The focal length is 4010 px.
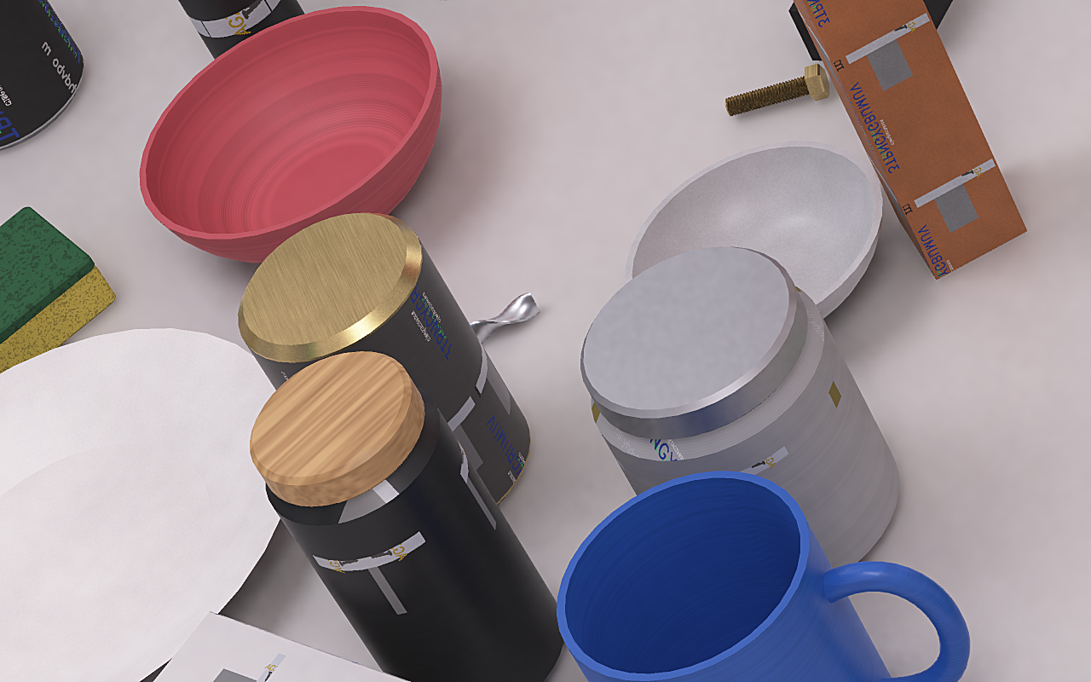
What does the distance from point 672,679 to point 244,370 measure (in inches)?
14.63

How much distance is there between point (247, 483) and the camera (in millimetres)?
1559

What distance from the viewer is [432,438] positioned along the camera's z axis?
1366mm

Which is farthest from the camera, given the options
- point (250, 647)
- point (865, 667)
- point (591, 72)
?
point (591, 72)

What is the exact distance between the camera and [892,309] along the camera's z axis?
1498mm

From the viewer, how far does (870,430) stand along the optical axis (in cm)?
140.4

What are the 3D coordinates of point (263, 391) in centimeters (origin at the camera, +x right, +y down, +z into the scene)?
(-11.1, 2.0, 157.9)

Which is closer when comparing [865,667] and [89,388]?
[865,667]

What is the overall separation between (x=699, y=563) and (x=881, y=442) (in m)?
0.097

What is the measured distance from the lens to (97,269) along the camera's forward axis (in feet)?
5.523

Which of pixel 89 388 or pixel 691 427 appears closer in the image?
pixel 691 427

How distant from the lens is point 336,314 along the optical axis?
1448 millimetres

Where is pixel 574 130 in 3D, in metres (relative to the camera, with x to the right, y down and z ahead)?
(0.012, -0.087, 1.651)

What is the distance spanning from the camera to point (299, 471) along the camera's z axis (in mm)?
1352

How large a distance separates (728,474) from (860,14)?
0.628ft

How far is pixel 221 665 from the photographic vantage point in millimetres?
1415

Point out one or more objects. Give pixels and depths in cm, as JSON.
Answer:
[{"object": "bolt", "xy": [782, 92], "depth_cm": 160.0}]

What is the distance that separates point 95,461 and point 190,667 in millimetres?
217
